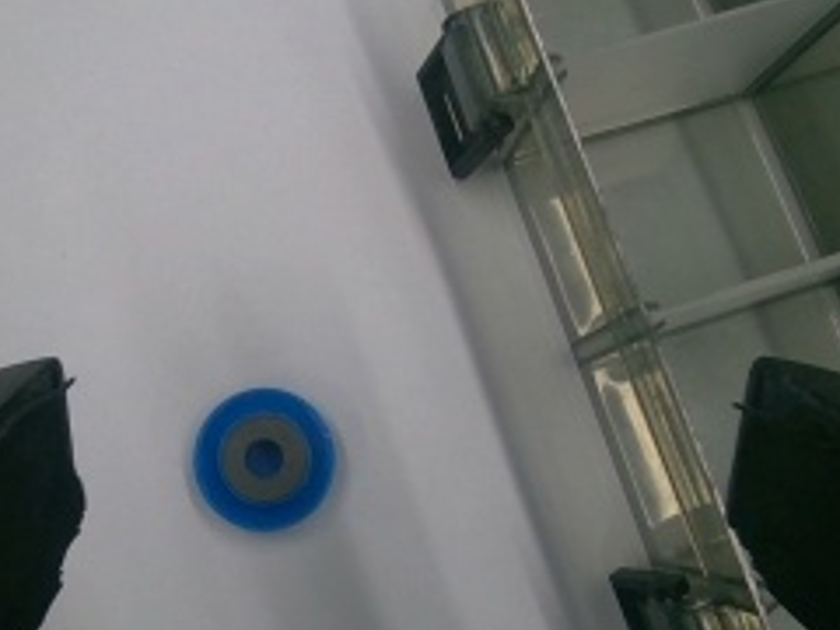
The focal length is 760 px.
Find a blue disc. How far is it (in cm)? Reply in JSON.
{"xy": [264, 453], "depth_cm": 16.0}
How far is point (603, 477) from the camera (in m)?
0.166
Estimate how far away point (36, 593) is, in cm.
8.3
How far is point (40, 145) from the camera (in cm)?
17.5
